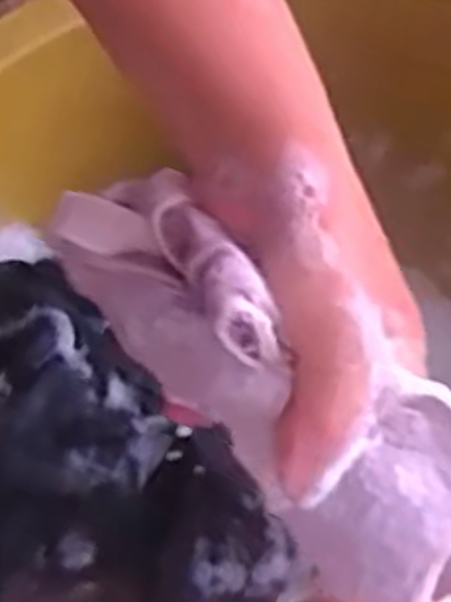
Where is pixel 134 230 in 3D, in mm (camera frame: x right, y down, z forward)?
(-32, -25, 389)

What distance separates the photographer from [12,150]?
1.765 ft

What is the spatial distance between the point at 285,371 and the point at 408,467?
47 millimetres

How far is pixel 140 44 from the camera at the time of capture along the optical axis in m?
0.343

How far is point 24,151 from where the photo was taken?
545 millimetres

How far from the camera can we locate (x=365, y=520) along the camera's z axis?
0.364 m

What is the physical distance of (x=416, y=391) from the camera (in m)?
0.363

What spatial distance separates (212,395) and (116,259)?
0.057 m

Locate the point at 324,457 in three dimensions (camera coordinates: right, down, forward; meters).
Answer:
(0.030, 0.047, 0.356)

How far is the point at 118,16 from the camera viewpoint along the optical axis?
1.109 feet

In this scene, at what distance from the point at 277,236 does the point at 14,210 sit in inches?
9.88

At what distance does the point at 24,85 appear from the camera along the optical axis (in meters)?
0.512

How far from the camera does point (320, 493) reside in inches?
14.26

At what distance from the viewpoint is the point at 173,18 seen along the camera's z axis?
332 mm

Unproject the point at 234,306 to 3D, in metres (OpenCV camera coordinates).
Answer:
(0.002, 0.001, 0.343)

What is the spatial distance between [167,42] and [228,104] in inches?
1.07

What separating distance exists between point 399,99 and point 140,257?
250mm

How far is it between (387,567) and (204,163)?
0.139m
